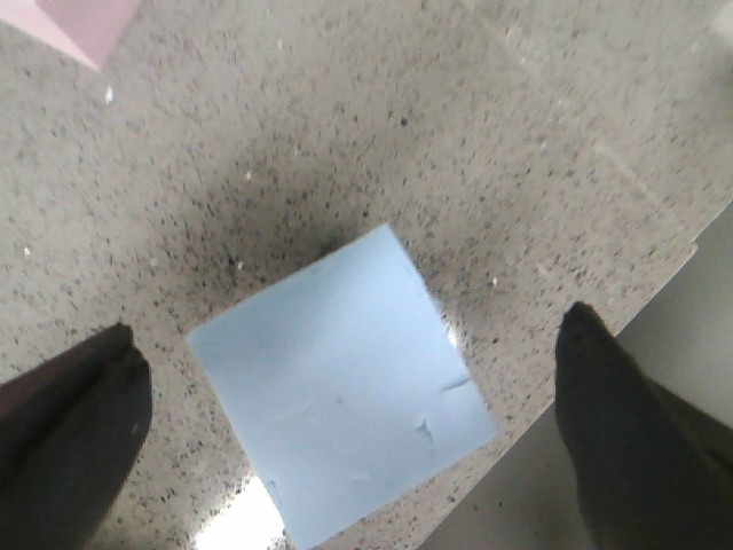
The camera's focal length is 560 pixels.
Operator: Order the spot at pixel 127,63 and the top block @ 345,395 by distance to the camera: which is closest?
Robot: The top block @ 345,395.
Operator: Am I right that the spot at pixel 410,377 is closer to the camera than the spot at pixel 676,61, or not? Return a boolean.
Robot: True
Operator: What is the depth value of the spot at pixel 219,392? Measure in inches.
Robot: Roughly 5.4 inches.
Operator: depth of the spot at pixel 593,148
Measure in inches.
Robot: Roughly 10.7 inches.
